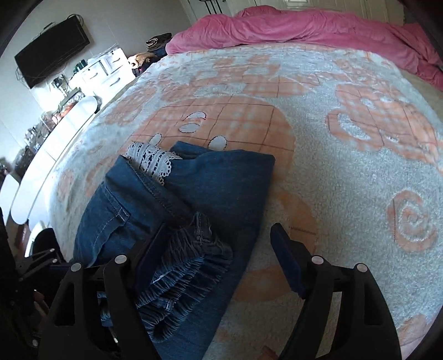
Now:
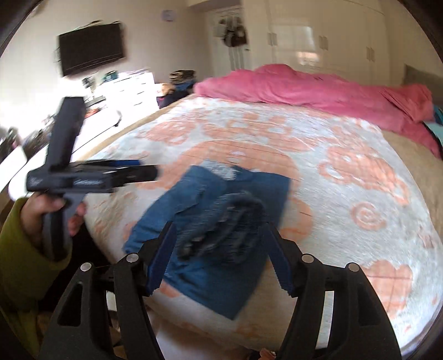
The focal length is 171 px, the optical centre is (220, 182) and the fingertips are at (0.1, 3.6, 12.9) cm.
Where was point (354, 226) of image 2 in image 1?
[392, 249]
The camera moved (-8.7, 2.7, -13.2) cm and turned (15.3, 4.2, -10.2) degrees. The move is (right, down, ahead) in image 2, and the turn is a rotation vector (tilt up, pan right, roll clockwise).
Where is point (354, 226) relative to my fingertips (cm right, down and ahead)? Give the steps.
Same point in image 1: (392, 249)
Lens distortion: too large to triangulate
Depth ≈ 19.3 cm
Right of the camera ≈ 20.3 cm
Down from the camera ≈ 6.6 cm
From the fingertips = (right, down, depth) - fingertips = (20.3, 6.6, 19.3) - (0.1, 3.6, 12.9) = (20.2, 3.0, 6.4) cm
Between the fingers? no
